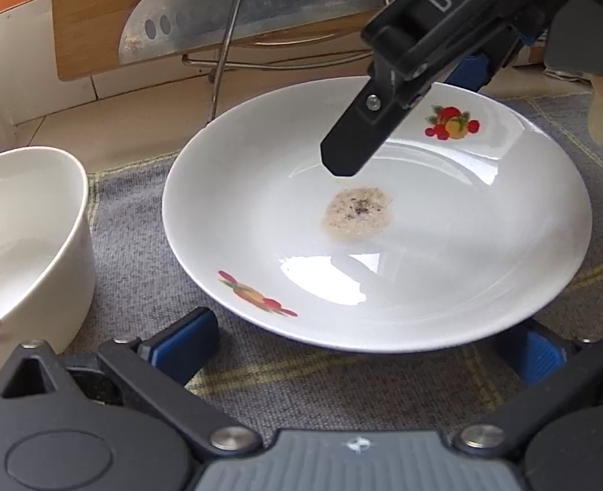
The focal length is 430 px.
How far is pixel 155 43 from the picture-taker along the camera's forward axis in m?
0.231

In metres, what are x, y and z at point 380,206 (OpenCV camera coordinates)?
(0.036, -0.018, 0.192)

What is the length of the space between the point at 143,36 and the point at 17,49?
6.65 inches

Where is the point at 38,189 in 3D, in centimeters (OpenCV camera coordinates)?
(-12.1, -2.2, 16.7)

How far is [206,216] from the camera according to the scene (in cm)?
17.4

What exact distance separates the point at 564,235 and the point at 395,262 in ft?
0.223

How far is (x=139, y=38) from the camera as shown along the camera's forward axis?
0.227 m

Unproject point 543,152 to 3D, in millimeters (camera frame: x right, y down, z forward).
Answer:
(111, -42, 171)

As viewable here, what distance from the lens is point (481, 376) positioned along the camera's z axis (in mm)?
132

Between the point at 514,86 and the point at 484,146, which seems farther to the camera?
the point at 514,86

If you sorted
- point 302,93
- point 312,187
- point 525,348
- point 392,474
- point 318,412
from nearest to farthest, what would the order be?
point 392,474
point 525,348
point 318,412
point 312,187
point 302,93

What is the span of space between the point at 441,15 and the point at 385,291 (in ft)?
0.329

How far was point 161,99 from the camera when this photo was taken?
31.7 centimetres

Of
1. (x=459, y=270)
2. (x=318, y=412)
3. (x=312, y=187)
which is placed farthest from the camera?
(x=312, y=187)

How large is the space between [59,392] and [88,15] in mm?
241

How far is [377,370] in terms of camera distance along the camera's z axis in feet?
0.457

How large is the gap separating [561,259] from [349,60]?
25.1 centimetres

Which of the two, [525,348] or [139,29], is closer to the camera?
[525,348]

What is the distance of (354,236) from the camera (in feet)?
0.590

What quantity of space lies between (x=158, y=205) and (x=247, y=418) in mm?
126

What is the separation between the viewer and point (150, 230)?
20.3 cm

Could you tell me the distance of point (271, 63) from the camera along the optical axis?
1.012ft

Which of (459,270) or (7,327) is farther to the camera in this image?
(459,270)
